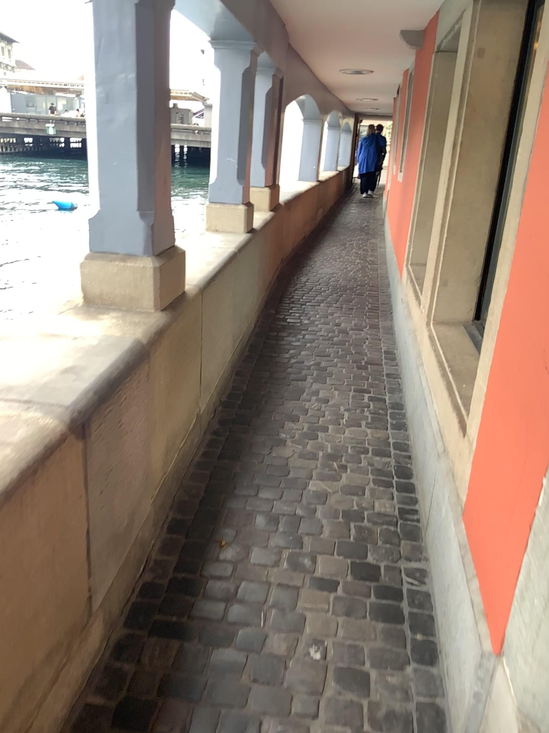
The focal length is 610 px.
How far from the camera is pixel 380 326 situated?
445cm

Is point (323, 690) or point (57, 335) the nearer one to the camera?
point (323, 690)

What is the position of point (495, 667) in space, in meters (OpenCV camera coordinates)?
(0.44, 0.61, 1.20)

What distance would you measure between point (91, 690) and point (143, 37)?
1823 millimetres

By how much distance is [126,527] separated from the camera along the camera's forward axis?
182 centimetres

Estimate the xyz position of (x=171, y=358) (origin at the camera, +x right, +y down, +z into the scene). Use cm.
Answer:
(-38, 0, 225)

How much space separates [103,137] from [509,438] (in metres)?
1.53

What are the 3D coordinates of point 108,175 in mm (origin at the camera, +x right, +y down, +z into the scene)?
(-542, -604, 1998)

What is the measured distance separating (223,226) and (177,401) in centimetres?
175

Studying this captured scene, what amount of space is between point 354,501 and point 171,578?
79 centimetres

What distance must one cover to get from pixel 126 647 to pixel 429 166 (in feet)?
11.1

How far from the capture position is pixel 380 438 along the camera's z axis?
9.44 ft

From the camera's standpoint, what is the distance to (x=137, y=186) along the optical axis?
200cm

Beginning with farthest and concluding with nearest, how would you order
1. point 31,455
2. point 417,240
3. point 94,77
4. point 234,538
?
point 417,240
point 234,538
point 94,77
point 31,455

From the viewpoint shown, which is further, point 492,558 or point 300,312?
point 300,312

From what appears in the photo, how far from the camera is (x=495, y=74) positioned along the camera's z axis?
2512 mm

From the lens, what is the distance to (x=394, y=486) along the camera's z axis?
2.48m

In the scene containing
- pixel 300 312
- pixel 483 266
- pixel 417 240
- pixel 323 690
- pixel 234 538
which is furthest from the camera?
pixel 300 312

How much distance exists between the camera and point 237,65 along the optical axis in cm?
365

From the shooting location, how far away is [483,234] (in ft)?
8.51

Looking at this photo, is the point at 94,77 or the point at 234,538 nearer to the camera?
the point at 94,77

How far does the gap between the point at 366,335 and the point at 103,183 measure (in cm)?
259

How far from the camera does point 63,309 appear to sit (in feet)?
6.77
